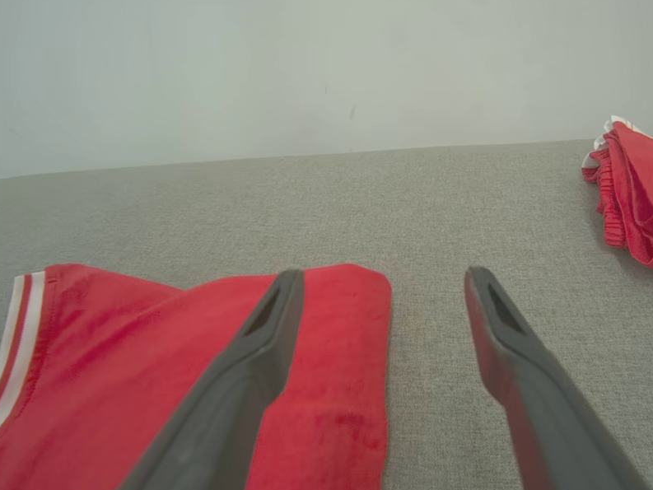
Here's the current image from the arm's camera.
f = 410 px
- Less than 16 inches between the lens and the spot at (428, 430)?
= yes
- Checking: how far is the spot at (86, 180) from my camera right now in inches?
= 20.0
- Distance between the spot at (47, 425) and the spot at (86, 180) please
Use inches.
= 14.5
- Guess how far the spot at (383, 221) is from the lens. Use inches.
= 12.3
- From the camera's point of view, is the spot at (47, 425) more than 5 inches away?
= yes
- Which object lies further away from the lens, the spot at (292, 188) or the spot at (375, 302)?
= spot at (292, 188)
